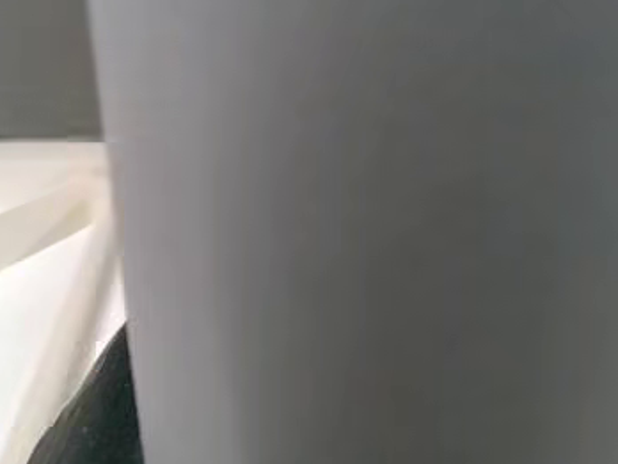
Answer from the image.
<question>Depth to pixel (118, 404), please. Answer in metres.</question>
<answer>0.065 metres</answer>
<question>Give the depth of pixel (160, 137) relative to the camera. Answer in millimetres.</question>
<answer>50 millimetres</answer>
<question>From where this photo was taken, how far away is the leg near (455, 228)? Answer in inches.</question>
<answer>1.8 inches</answer>
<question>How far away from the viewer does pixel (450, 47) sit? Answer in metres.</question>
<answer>0.042 metres</answer>
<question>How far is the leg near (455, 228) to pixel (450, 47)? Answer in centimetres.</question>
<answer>1.1 centimetres</answer>
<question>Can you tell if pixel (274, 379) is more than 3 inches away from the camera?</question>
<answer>no</answer>
